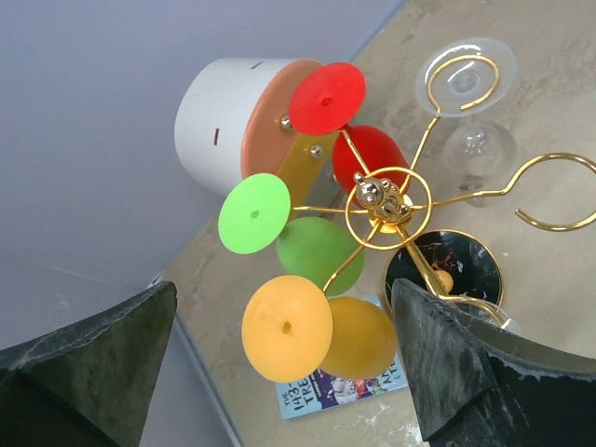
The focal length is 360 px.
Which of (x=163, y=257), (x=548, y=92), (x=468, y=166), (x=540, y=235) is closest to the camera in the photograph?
(x=468, y=166)

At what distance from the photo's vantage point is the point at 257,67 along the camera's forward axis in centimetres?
48.8

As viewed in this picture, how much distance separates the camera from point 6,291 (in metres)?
0.542

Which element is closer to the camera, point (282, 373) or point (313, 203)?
point (282, 373)

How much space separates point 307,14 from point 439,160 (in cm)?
36.1

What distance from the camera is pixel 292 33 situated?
0.663m

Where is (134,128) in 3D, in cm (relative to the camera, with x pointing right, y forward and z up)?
(-28.2, 60.2, 16.3)

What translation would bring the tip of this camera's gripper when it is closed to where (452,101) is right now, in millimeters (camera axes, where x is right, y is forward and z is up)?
(116, 112, 116)

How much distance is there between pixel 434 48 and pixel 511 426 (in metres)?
0.722

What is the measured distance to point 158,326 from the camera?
12.9 centimetres

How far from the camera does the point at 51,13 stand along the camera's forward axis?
0.462 m

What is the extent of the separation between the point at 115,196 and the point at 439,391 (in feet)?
2.210

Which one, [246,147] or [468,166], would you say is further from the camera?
[246,147]

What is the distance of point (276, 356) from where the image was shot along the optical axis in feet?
0.848

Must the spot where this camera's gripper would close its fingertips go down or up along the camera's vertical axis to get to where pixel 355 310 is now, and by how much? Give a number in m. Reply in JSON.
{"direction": "down", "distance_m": 0.051}

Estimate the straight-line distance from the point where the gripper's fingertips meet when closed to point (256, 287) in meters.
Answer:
0.531

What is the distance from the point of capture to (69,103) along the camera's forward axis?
1.730ft

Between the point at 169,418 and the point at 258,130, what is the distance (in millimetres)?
473

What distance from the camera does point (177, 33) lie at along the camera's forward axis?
0.556 m

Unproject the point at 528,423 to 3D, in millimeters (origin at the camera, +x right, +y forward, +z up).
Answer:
(39, 62, -34)

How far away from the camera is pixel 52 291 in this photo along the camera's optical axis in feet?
2.003

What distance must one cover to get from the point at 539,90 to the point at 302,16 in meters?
0.416

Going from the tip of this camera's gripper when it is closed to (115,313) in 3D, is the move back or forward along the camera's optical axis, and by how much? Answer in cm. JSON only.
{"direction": "back", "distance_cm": 4.2}

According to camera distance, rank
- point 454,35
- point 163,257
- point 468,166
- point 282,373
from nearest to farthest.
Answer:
point 282,373, point 468,166, point 454,35, point 163,257

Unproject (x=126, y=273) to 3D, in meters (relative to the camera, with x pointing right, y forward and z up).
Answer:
(-0.373, 0.761, -0.099)

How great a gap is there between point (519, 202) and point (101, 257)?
733mm
